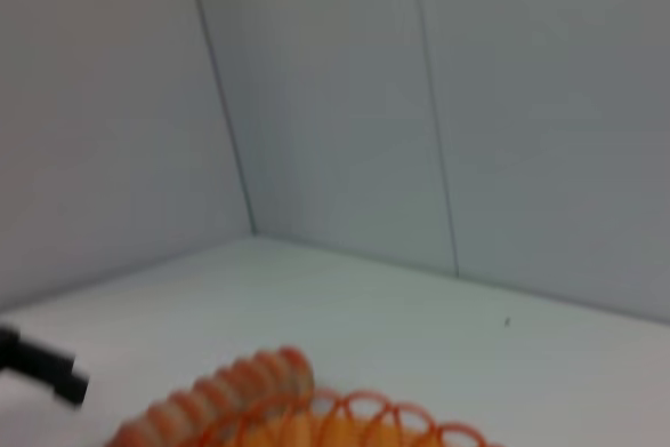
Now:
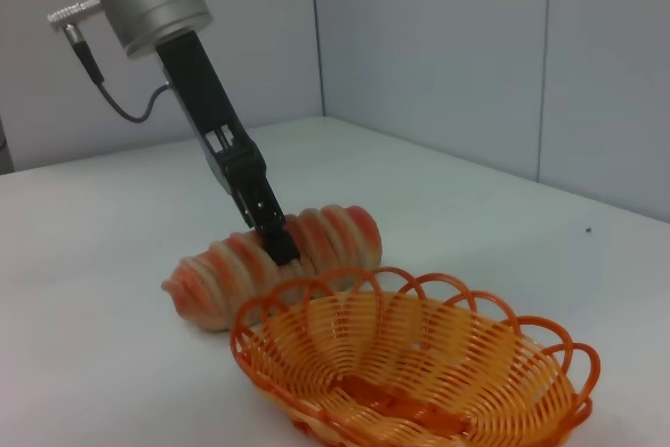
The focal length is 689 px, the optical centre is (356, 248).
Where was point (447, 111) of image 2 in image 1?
[367, 219]
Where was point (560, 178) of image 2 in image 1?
[476, 272]
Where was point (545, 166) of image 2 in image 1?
[461, 259]
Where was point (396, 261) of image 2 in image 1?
[328, 377]
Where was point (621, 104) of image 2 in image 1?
[515, 202]
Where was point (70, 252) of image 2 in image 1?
[5, 413]
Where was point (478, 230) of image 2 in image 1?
[404, 334]
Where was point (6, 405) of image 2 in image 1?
out of view
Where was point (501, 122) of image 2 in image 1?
[416, 226]
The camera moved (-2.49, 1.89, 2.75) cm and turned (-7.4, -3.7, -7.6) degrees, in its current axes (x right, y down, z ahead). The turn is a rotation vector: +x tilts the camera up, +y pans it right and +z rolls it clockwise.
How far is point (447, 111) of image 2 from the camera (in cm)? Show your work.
Match in image 1: (367, 219)
Lens distortion: small
Corrected for the turn = (367, 219) rotated by (7.4, 3.7, 7.6) degrees = (422, 134)
Shift in x = 422 - 447 = -25 px
Pixels from centre = 422 - 356 = 66 px
Depth = (focal length * move right - pixels from centre * move ahead) / shift = (689 * (-2.49) - 66 * 2.75) / (-25) = (-1715.61 - 181.5) / (-25) = -1897.11 / (-25) = 75.9 cm
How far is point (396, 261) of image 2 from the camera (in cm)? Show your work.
Match in image 1: (328, 377)
Lens distortion: small
Corrected for the turn = (328, 377) rotated by (7.4, 3.7, 7.6) degrees = (362, 285)
Shift in x = 362 - 396 = -34 px
Pixels from centre = 362 - 356 = 6 px
Depth = (focal length * move right - pixels from centre * move ahead) / shift = (689 * (-2.49) - 6 * 2.75) / (-34) = (-1715.61 - 16.5) / (-34) = -1732.11 / (-34) = 50.9 cm
